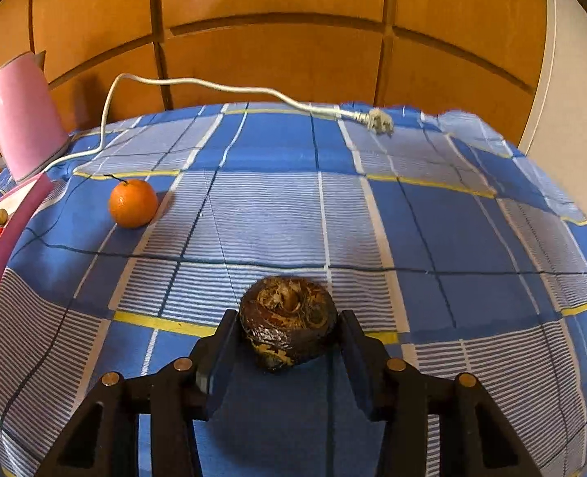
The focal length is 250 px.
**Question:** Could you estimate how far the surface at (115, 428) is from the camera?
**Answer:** 4.0 cm

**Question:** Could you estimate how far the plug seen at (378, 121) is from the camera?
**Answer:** 29.6 cm

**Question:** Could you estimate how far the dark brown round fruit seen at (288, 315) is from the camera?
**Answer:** 10.1 cm

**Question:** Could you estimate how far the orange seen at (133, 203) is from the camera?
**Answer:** 15.7 cm

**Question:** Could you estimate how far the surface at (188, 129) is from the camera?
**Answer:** 30.0 cm

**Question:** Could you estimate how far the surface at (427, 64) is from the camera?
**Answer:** 31.6 cm

